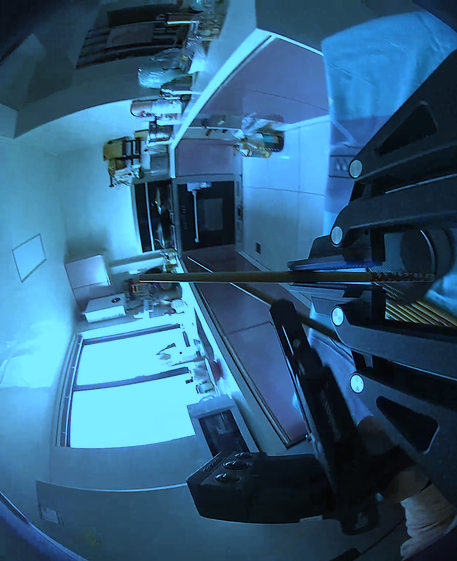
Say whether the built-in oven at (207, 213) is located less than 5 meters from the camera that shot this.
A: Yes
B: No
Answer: A
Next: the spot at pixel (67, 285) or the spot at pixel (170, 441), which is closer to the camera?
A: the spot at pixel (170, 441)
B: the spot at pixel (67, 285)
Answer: A
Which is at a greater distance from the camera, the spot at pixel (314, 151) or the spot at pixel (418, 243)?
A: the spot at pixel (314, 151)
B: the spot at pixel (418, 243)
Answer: A
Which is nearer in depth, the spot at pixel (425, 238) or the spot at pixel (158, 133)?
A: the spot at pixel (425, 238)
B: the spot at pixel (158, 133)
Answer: A
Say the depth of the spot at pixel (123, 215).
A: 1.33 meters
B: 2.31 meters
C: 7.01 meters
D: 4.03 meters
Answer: B
